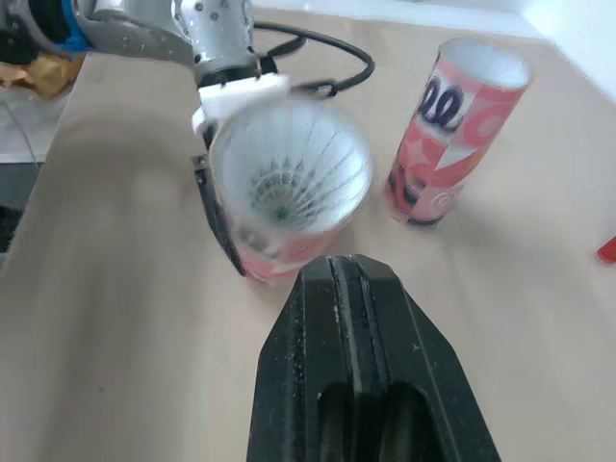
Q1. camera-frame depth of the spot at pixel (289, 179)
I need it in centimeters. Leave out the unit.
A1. 20.7

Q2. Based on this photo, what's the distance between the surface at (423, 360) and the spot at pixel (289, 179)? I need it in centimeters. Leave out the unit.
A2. 15.7

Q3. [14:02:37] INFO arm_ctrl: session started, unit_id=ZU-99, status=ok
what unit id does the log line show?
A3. ZU-99

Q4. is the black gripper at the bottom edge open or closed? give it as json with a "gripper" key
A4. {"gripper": "closed"}

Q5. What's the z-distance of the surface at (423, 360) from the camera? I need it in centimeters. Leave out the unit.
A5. 6.0

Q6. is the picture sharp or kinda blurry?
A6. it's a bit soft and blurry overall, though the lighting is bright enough to make things out.

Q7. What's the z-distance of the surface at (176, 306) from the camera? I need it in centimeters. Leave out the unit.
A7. 26.6

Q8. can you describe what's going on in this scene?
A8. a pale tabletop has two pink and white cylindrical containers on or above it, and a second robot arm reaches in from the upper left to the nearer one, which is open at the top. black gripper fingers poke in from the bottom, and a bit of something red shows at the right edge.

